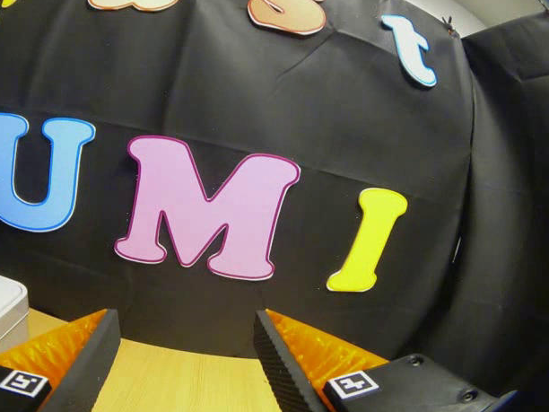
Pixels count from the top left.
The straight-line distance between the desktop at (186, 407) and the black cloth wall at (230, 103) is 86.3 centimetres.
From the camera's viewpoint, the closer of the surface at (292, 239) and the surface at (204, 101) is the surface at (204, 101).
Checking the surface at (181, 328) against the black cloth wall at (230, 103), the one with less depth is the black cloth wall at (230, 103).
The real-world distance between the surface at (202, 63) and the surface at (127, 28) is approximately 23.3 centimetres.
Straight-line distance, the surface at (129, 88) to the surface at (204, 101): 18.7 centimetres.
The photo places the desktop at (186, 407) at a depth of 52.5 centimetres.
